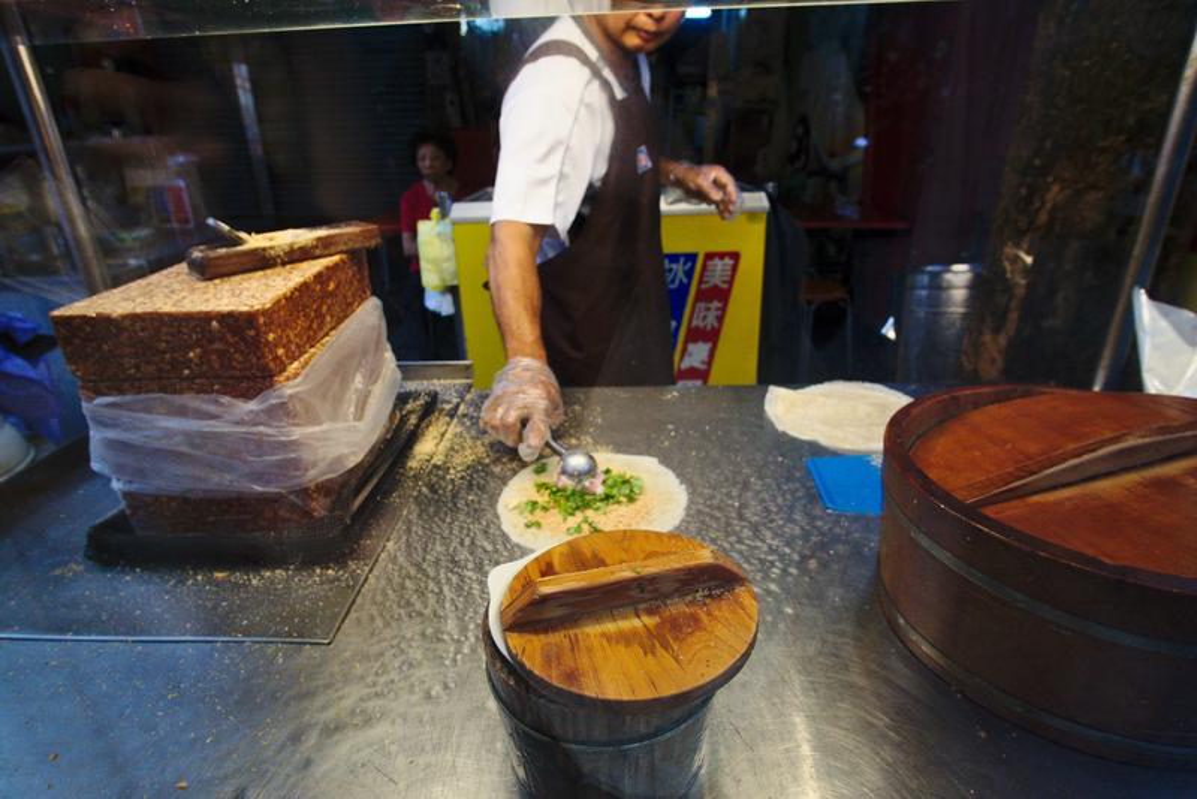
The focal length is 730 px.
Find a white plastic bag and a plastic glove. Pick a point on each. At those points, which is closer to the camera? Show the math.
White plastic bag: at (255, 427), depth ≈ 83.8 cm
Plastic glove: at (524, 406), depth ≈ 104.1 cm
Comparison: 83.8 < 104.1
Closer: white plastic bag
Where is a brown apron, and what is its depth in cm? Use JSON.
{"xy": [611, 262], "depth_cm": 144.0}
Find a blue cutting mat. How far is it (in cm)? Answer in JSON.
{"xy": [849, 482], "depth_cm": 97.2}
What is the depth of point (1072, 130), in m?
1.527
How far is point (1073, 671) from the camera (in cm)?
60.3
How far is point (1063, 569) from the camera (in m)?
0.577
